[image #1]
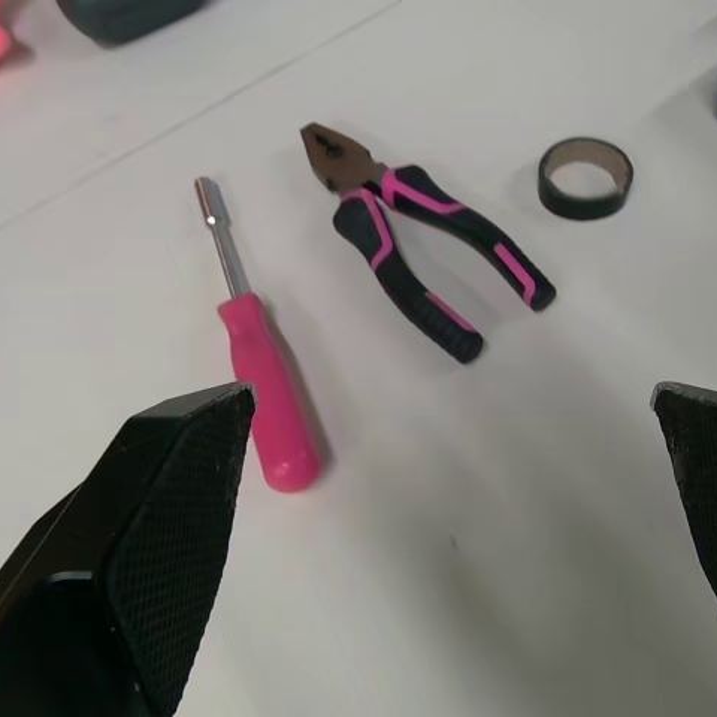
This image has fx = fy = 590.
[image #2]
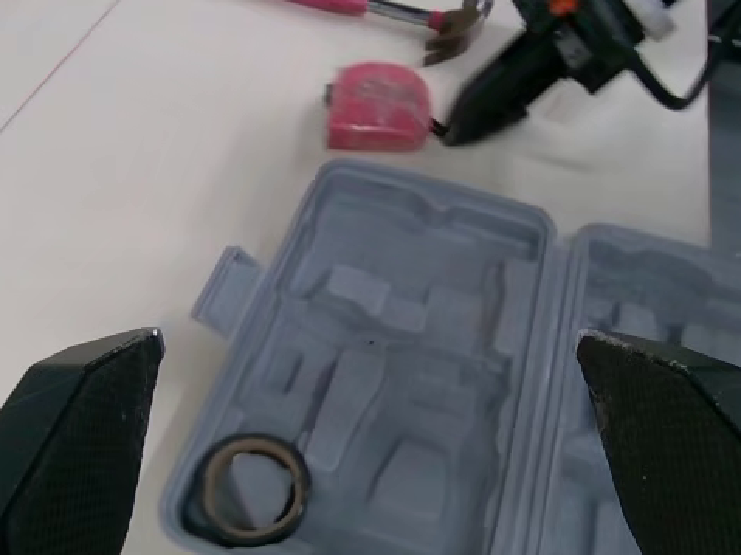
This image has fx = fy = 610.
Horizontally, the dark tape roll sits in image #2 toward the left.
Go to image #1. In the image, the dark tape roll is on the right.
